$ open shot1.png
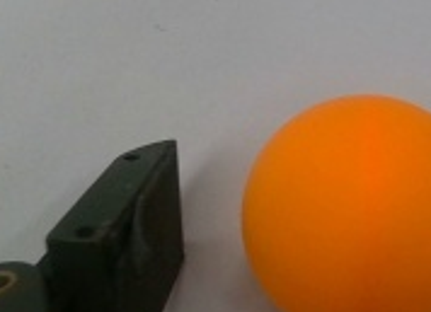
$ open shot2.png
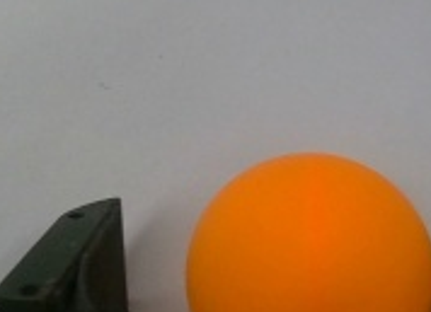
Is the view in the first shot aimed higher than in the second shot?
no
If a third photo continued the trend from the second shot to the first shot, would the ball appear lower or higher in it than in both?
higher
